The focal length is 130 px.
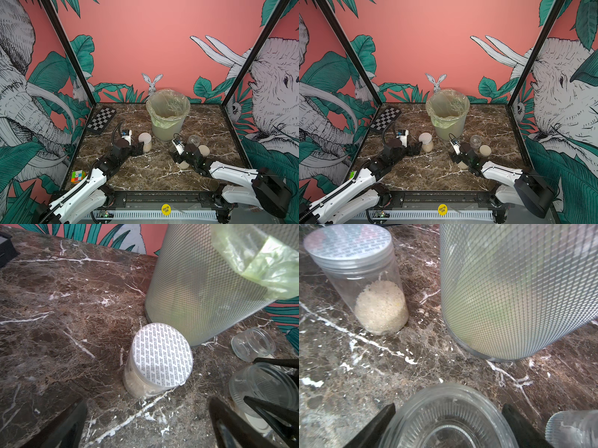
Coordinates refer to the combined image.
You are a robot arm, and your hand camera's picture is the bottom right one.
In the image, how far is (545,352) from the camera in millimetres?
237

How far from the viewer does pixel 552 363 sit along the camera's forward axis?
227 mm

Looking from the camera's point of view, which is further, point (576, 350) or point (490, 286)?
point (576, 350)

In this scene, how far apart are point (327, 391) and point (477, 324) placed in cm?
22.2

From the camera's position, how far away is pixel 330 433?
0.482ft

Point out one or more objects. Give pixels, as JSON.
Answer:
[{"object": "open squat jar", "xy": [447, 423]}]

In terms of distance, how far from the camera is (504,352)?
187mm

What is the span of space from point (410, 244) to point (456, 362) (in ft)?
1.224

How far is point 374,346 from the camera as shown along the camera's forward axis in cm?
20.8

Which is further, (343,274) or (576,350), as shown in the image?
(576,350)

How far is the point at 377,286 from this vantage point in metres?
0.153

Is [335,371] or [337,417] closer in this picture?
[337,417]

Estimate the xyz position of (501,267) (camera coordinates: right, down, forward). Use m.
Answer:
(0.043, -0.052, 0.104)

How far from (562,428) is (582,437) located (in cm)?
2.0

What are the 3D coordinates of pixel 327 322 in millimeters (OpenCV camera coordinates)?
(-217, -22, 222)

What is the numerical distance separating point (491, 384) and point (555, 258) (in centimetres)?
16.3

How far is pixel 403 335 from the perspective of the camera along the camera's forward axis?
0.225 metres

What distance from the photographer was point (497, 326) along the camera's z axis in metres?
0.149
